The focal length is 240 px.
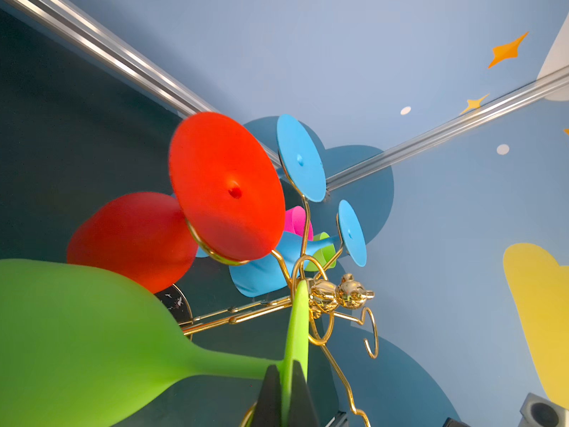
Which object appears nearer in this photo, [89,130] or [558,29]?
[89,130]

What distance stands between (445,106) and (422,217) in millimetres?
278

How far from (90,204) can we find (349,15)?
0.474 m

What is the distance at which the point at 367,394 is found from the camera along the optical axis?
71.1 centimetres

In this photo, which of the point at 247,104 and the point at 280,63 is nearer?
the point at 280,63

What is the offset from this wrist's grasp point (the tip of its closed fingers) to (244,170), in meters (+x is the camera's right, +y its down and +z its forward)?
(-0.021, -0.082, 0.052)

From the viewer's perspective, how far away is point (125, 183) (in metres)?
0.389

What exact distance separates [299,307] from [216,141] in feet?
0.295

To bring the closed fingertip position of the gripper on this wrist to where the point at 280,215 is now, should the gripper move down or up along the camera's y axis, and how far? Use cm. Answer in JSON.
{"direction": "up", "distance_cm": 5.7}

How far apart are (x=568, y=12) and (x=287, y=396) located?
0.749 meters

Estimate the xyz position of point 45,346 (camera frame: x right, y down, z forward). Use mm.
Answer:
(-94, 49, 89)

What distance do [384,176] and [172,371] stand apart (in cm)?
82.3

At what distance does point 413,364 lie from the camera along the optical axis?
0.659 m

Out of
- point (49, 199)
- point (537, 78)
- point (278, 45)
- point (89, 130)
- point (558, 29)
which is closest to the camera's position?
point (49, 199)

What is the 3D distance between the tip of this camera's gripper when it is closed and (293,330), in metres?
0.017

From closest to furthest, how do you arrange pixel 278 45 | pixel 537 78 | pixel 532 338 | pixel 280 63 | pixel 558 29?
1. pixel 278 45
2. pixel 280 63
3. pixel 558 29
4. pixel 532 338
5. pixel 537 78

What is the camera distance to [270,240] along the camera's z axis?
13.9 cm

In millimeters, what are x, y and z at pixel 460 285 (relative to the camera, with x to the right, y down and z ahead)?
(474, 184, 637)

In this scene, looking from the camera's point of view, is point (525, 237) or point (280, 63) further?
point (525, 237)

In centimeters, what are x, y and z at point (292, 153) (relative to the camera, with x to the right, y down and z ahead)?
(0.6, -4.5, 20.4)

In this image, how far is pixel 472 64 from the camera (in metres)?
0.540

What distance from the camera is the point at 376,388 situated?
2.297ft

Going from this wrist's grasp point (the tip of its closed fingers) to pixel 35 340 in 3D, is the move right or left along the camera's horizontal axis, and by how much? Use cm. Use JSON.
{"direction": "left", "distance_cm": 9.6}

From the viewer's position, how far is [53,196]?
307 millimetres

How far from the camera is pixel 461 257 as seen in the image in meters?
0.651

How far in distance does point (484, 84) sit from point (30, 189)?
873mm

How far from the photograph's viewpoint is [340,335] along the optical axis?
793 millimetres
